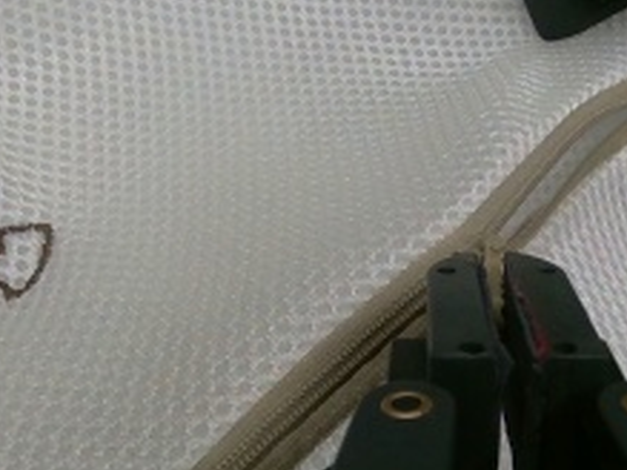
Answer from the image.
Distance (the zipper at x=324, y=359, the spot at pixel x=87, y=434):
4.0 centimeters
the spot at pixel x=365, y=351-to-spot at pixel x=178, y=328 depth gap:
2.1 centimeters
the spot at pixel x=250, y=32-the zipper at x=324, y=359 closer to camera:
the zipper at x=324, y=359
